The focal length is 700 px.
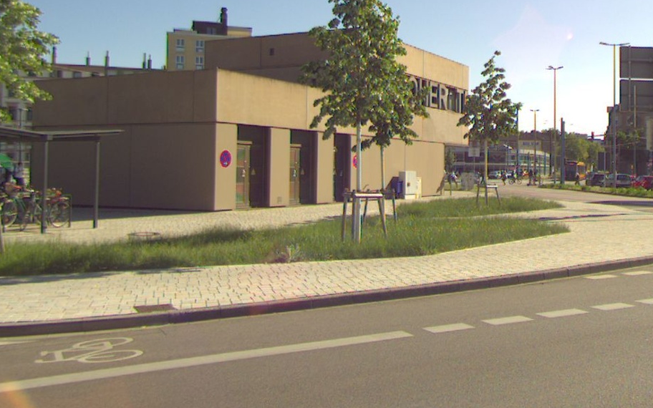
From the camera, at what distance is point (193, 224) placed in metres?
18.5

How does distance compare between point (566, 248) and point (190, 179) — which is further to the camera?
point (190, 179)

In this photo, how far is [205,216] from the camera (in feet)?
70.4

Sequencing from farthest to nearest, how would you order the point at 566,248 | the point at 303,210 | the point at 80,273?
the point at 303,210 > the point at 566,248 > the point at 80,273

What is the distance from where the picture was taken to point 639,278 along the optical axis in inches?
350

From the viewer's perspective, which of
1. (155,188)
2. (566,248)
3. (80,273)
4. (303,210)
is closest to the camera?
(80,273)

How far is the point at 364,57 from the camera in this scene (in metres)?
13.5

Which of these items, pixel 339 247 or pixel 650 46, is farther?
pixel 650 46

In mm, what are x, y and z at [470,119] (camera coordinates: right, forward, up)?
(5393, 25794, 2991)

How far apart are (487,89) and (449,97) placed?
49.1 ft

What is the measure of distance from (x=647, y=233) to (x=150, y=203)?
56.1 feet

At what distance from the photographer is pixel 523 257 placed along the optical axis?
35.0 ft

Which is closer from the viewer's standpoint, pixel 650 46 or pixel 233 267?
pixel 233 267

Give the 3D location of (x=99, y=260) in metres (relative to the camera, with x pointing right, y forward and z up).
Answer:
(-3.42, 11.61, -0.80)

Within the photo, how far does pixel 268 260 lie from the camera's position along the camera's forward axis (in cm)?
1124

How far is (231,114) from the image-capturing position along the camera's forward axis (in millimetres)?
24691

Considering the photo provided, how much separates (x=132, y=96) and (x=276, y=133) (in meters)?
5.04

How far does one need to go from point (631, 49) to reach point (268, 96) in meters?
13.7

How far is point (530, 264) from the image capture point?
9816 mm

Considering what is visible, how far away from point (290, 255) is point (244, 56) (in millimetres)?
24260

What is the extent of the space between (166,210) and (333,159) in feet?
31.3

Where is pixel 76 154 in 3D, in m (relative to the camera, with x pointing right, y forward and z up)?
(-8.96, 27.46, 1.80)

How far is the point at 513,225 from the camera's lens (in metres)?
15.9
